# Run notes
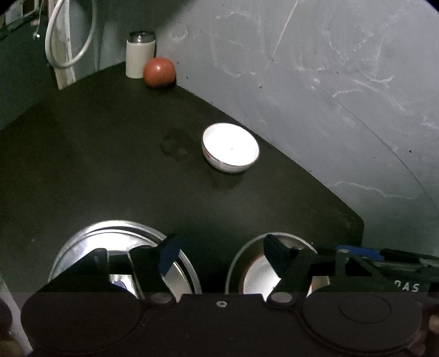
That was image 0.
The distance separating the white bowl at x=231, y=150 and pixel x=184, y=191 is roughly 101 mm.
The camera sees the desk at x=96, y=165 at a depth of 256 mm.
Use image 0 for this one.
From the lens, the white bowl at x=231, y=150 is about 319 mm away.
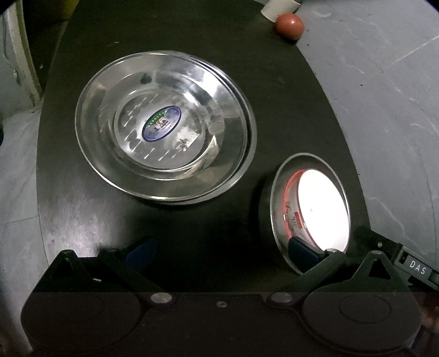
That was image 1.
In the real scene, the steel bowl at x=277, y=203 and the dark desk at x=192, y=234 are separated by 79 mm, point to point.
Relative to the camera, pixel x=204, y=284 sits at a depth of 172 mm.
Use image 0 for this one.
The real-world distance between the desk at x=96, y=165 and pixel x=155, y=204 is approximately 111 mm.
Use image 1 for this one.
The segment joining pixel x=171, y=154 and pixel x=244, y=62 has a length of 207 mm.
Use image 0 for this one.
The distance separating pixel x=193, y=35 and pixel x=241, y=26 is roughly 108 mm.
